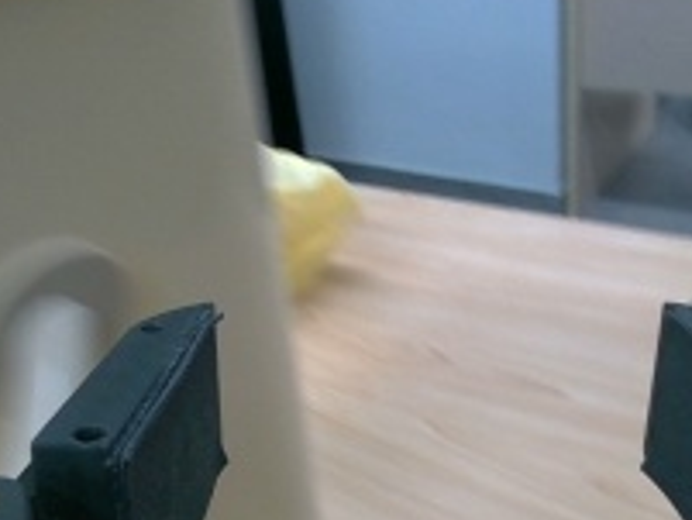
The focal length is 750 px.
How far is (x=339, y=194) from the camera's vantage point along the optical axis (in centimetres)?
49.5

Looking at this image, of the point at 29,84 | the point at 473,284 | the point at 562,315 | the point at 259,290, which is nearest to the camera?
the point at 29,84

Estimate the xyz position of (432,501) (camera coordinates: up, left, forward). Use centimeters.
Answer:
(-11.5, -4.1, 34.7)

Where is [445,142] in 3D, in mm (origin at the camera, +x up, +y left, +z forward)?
(279, -243, 1814)

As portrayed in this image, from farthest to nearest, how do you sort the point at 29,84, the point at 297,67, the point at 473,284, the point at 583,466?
1. the point at 297,67
2. the point at 473,284
3. the point at 583,466
4. the point at 29,84

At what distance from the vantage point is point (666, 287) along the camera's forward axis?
0.463 m

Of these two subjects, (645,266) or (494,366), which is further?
(645,266)

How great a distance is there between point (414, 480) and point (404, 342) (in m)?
0.113

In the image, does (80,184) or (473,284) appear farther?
(473,284)

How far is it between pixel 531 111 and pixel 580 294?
4.080 ft

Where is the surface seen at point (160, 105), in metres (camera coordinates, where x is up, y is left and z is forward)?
(0.032, 0.039, 0.161)

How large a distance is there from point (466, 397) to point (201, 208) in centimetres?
26.5

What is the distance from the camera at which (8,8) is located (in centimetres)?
13.8

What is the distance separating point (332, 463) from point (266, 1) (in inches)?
55.07

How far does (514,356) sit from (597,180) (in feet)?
4.776

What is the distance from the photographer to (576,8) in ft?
4.922

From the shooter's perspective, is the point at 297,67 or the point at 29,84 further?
the point at 297,67

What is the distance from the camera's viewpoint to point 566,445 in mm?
363

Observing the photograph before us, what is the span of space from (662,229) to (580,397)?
4.473ft

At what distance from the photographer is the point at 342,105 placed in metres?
1.950

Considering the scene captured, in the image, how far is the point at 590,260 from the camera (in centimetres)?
50.5

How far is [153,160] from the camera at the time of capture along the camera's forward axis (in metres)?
0.164

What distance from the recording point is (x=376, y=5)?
5.719ft
